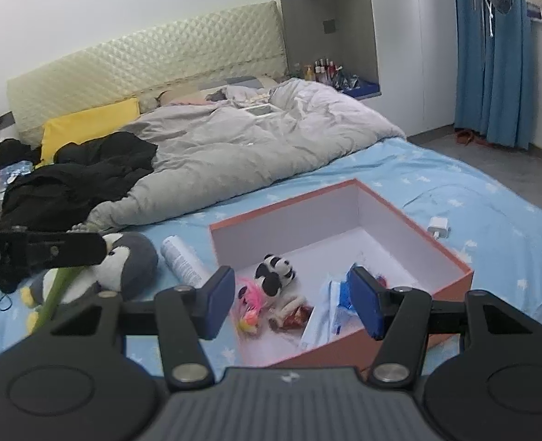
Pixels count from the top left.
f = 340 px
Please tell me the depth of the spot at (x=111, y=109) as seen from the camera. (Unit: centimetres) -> 179.1
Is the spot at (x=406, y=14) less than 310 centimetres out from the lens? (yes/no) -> yes
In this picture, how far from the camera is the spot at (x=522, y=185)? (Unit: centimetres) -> 161.5
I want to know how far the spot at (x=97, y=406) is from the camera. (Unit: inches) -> 1.8
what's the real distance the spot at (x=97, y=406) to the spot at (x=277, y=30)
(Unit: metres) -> 2.271
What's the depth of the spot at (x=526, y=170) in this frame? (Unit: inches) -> 67.5
